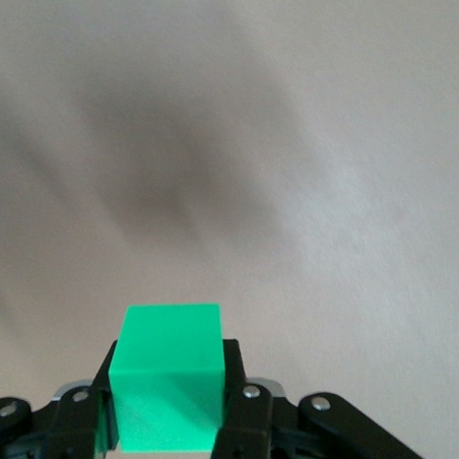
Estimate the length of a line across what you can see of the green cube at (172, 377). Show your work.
Physical size ≈ 3.4 cm
Edge pixels: (109, 378), (224, 377)
Size in the image = √((224 - 109)² + (378 - 377)²) = 115 px
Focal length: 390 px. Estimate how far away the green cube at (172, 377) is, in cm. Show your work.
Depth = focal length × physical size / size in the image = 390 × 3.4 / 115 = 11.5 cm
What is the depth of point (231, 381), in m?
0.126
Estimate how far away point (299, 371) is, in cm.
26.8
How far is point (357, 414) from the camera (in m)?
0.103
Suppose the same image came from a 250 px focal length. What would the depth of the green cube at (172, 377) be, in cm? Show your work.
Depth = focal length × physical size / size in the image = 250 × 3.4 / 115 = 7.4 cm
